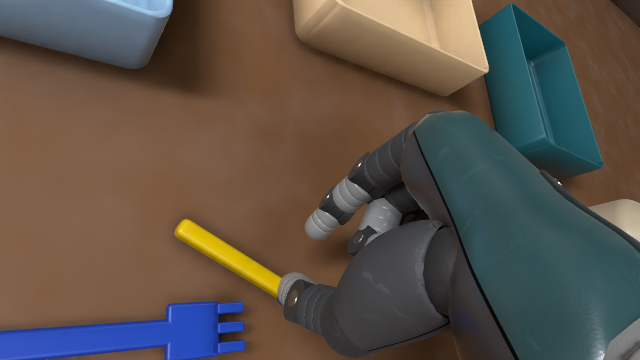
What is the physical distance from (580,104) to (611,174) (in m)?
0.192

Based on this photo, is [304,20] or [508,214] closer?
[508,214]

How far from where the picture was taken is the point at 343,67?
325mm

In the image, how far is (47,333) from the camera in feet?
0.522

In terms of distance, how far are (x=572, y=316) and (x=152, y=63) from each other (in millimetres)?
230

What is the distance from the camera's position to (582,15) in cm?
80.9

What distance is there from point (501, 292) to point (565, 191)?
36 mm

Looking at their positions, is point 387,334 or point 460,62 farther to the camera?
point 460,62

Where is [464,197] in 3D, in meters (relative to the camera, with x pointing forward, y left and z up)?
(0.098, -0.035, -0.004)

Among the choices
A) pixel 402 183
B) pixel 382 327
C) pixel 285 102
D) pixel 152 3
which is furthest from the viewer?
pixel 285 102

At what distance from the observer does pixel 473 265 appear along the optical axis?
0.083 meters

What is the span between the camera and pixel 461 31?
1.289 ft

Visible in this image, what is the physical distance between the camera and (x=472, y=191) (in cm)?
9.7

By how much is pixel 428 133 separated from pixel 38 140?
173 mm

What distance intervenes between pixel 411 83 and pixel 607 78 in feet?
2.051

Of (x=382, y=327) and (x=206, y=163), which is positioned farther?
(x=206, y=163)

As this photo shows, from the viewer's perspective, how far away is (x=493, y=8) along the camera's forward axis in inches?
21.61

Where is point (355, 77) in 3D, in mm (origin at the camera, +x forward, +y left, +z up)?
(330, -29, 84)

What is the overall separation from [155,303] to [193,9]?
181mm

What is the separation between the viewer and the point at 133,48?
20.0 cm

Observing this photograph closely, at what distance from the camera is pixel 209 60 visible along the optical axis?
252 mm

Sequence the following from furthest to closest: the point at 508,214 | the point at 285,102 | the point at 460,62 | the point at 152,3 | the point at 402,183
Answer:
1. the point at 460,62
2. the point at 285,102
3. the point at 152,3
4. the point at 402,183
5. the point at 508,214

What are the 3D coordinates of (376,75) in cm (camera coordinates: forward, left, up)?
(34.7, -4.9, 9.0)
